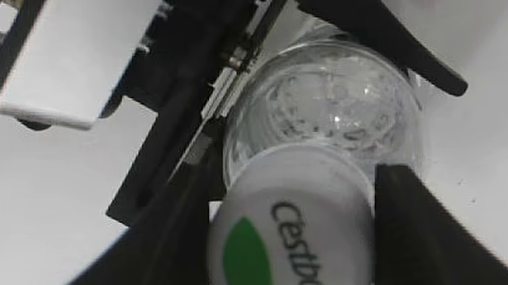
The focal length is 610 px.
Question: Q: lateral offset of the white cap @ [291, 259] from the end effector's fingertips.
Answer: 0.1 cm left

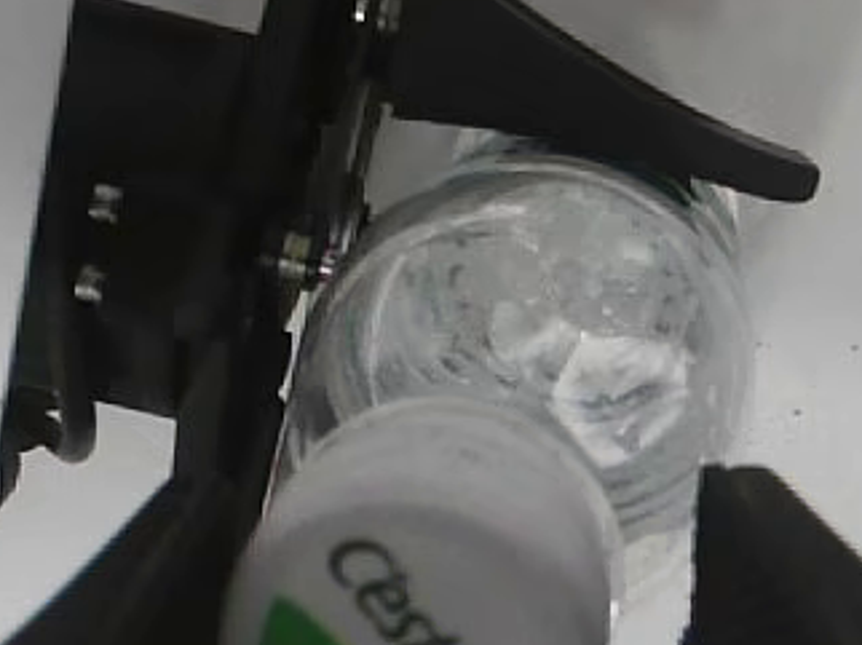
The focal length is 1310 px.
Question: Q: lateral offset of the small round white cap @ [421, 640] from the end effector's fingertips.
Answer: 0.3 cm left

